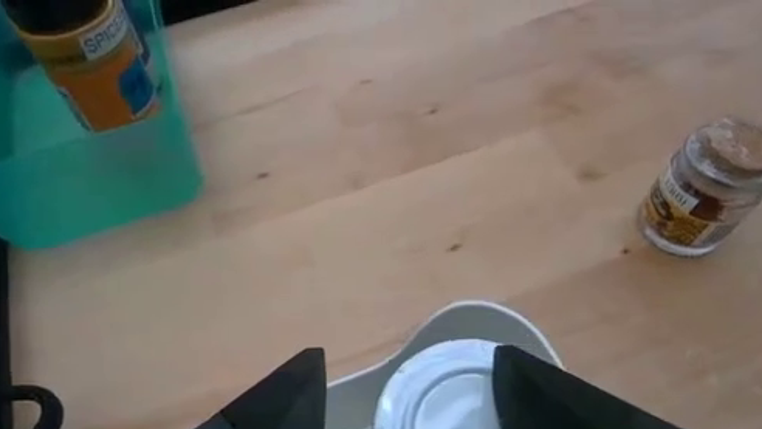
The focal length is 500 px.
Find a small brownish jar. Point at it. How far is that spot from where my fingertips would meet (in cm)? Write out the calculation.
Where the fingertips would meet: at (402, 371), depth: about 11.0 cm
Small brownish jar: at (720, 172), depth: about 21.2 cm
Ahead = object depth - fingertip depth = 21.2 - 11.0 = 10.2 cm
Right of the fingertips: about 14.6 cm
Down from the fingertips: about -6.6 cm
Straight-line distance = sqrt(ahead^2 + right^2 + down^2) = sqrt(10.2^2 + 14.6^2 + (-6.6)^2) = 19.0 cm
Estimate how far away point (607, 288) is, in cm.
24.9
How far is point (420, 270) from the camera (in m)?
0.26
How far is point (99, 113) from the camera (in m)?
0.27
